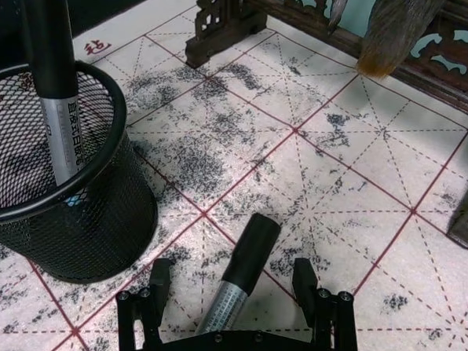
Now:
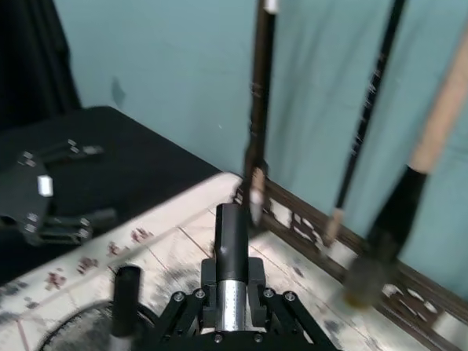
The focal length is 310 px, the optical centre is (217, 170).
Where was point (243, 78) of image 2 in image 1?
out of view
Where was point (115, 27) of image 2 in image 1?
out of view
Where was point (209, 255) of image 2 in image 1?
[184, 62]
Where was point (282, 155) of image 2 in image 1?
out of view
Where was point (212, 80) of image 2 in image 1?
out of view
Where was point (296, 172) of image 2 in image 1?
out of view
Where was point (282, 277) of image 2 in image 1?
[275, 76]
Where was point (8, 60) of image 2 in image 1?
out of view
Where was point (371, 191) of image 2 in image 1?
out of view
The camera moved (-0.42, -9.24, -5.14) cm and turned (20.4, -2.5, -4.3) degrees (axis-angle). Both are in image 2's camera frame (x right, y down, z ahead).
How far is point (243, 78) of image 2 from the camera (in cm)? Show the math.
In image 1: out of view, so can't triangulate
Depth by eye ~ 40.0 cm
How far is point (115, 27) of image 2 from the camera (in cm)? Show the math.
In image 1: out of view, so can't triangulate
Depth by eye ~ 55.2 cm
